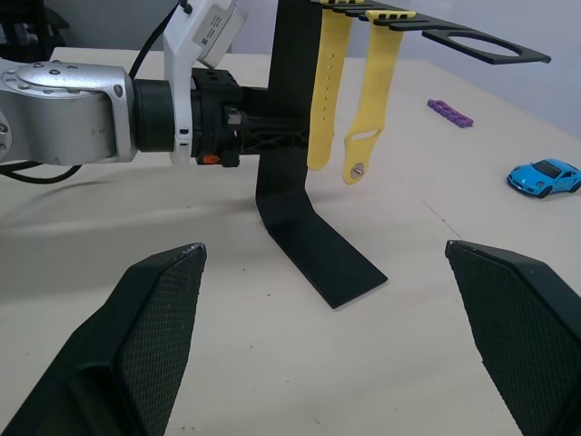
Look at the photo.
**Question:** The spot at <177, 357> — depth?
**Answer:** The spot at <177, 357> sits about 8.0cm away.

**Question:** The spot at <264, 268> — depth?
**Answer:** The spot at <264, 268> sits about 26.4cm away.

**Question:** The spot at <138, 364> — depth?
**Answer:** The spot at <138, 364> sits about 6.2cm away.

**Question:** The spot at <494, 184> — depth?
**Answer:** The spot at <494, 184> sits about 41.8cm away.

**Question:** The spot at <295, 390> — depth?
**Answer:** The spot at <295, 390> sits about 19.4cm away.

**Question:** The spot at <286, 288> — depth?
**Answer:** The spot at <286, 288> sits about 25.1cm away.

